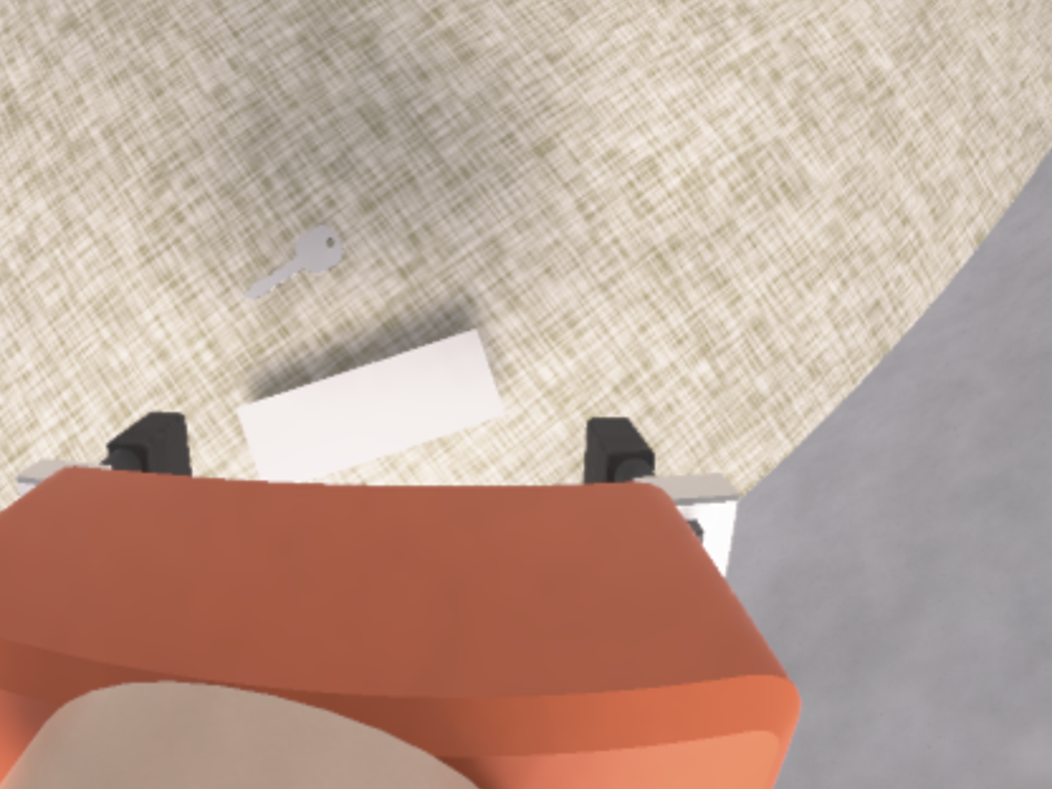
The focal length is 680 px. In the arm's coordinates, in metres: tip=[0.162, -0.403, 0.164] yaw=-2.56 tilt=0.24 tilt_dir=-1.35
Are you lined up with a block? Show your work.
Block: at (373, 410)
Spot straight below the gripper: (388, 424)
Offset right in the image ~ -0.006 m
Offset up in the image ~ 0.005 m
Image right, in the arm's axes = (cos(yaw), sin(yaw)) = (cos(-2.56), sin(-2.56)) = (-0.836, -0.549)
Image up, in the arm's axes = (-sin(yaw), cos(yaw)) = (0.549, -0.836)
Move = offset right * image right + offset up * image up = -0.006 * (-0.836, -0.549) + 0.005 * (0.549, -0.836) = (0.008, -0.001) m
Target = tip + move = (0.162, -0.403) + (0.008, -0.001) = (0.170, -0.404) m
Length of the move = sqrt(0.008**2 + (-0.001)**2) = 0.008 m
Lined up (within 0.02 m)? 0.008 < 0.02, so yes
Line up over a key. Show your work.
Key: at (307, 259)
Spot straight below the gripper: (388, 424)
Offset right in the image ~ -0.035 m
Offset up in the image ~ 0.066 m
Image right, in the arm's axes = (cos(yaw), sin(yaw)) = (cos(-2.56), sin(-2.56)) = (-0.836, -0.549)
Image up, in the arm's axes = (-sin(yaw), cos(yaw)) = (0.549, -0.836)
Move = offset right * image right + offset up * image up = -0.035 * (-0.836, -0.549) + 0.066 * (0.549, -0.836) = (0.065, -0.036) m
Target = tip + move = (0.162, -0.403) + (0.065, -0.036) = (0.227, -0.439) m
Length of the move = sqrt(0.065**2 + (-0.036)**2) = 0.074 m
Already lined up (within 0.02 m)? 0.074 >= 0.02, so no
